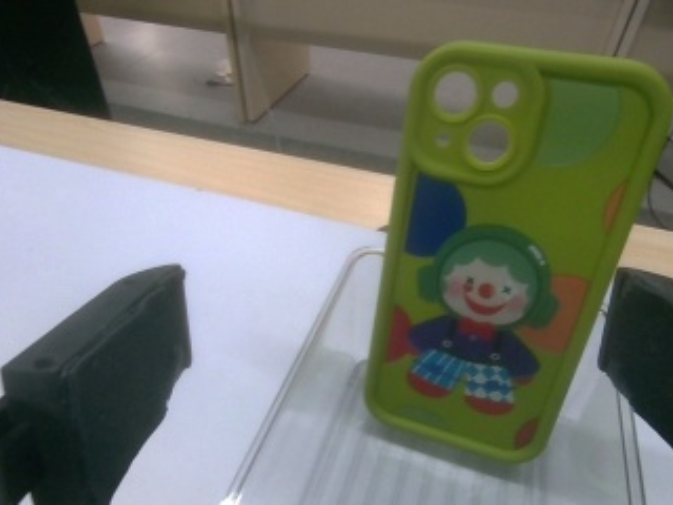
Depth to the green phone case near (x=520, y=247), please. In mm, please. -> It's 153 millimeters away.
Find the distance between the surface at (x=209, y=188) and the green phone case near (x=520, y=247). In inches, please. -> Straight line: 11 inches.
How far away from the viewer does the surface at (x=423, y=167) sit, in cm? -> About 15 centimeters.
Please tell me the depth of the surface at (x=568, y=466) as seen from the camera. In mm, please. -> Estimated at 192 millimeters.
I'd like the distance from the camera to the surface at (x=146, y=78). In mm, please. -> Around 2080 millimeters.
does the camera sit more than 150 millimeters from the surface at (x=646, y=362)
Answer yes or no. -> no
